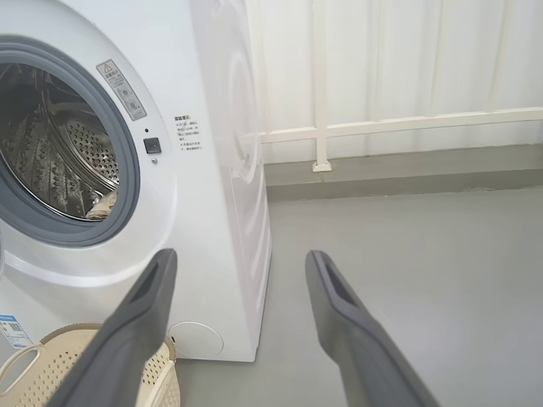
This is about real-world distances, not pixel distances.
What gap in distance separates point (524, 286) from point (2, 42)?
3.677 ft

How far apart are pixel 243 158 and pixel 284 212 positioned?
66.7 cm

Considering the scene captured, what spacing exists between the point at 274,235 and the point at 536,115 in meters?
1.050

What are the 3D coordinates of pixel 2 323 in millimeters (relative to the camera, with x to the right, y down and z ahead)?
(-619, 274, 655)

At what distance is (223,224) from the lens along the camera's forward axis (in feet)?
1.621

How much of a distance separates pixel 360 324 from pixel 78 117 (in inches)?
37.12

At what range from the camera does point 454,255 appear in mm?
946

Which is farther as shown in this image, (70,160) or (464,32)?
(464,32)

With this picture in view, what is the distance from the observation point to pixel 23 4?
396 millimetres

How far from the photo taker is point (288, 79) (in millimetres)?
1368

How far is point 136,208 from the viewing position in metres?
0.518

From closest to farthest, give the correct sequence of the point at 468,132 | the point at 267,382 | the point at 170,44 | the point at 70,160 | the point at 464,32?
the point at 170,44
the point at 267,382
the point at 70,160
the point at 464,32
the point at 468,132

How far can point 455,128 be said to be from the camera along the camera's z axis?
1.465 m

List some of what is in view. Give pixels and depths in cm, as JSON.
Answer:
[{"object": "white rail", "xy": [472, 121], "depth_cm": 132.6}, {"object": "white ribbed wall", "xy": [406, 46], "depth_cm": 129.0}, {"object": "low grey kerb", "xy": [472, 176], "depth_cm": 126.0}]

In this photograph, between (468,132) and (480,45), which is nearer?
(480,45)

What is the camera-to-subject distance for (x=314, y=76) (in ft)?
4.392

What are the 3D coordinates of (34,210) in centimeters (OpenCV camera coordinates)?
(-46.7, 1.1, 59.2)

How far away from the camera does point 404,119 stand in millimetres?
1354
